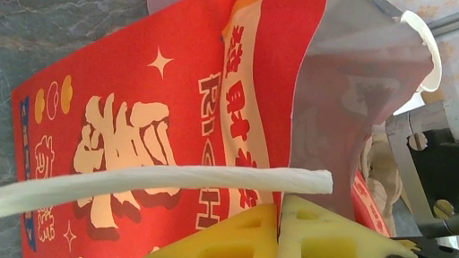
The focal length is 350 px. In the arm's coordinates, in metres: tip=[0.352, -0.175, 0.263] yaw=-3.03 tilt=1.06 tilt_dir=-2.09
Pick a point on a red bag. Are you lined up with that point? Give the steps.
Red bag: at (189, 86)
Going straight down, the gripper lands at: (152, 214)
Gap right in the image ≈ 0.003 m
Gap up in the image ≈ 0.052 m
Image right, in the arm's axes = (cos(yaw), sin(yaw)) = (cos(-3.03), sin(-3.03)) = (-0.994, -0.111)
Image up, in the arm's axes = (-sin(yaw), cos(yaw)) = (0.111, -0.994)
Move = gap right × image right + gap up × image up = 0.003 × (-0.994, -0.111) + 0.052 × (0.111, -0.994) = (0.003, -0.052) m
New position = tip + move = (0.352, -0.175) + (0.003, -0.052) = (0.355, -0.227) m
Distance to move = √(0.003² + (-0.052)²) = 0.052 m
Lined up (within 0.02 m)? 0.052 ≥ 0.02, so no
